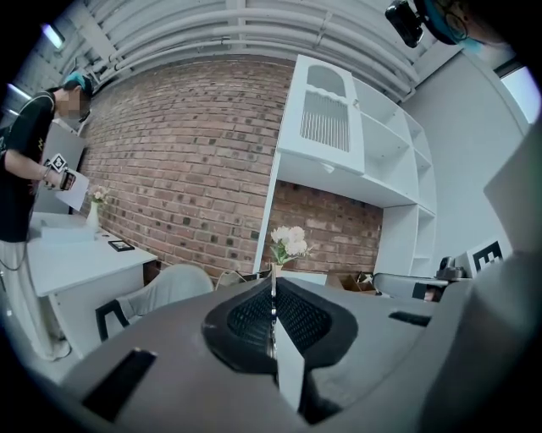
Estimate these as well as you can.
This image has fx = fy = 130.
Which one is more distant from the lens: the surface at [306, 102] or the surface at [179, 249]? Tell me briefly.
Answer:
Looks like the surface at [179, 249].
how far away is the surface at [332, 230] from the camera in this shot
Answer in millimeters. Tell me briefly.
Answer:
The depth is 685 millimetres.
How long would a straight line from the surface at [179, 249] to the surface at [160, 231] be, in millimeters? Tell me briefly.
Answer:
Looks like 161 millimetres.
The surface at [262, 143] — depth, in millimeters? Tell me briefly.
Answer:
Somewhere near 671 millimetres.
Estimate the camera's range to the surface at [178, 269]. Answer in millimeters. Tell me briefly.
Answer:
I'd estimate 501 millimetres.
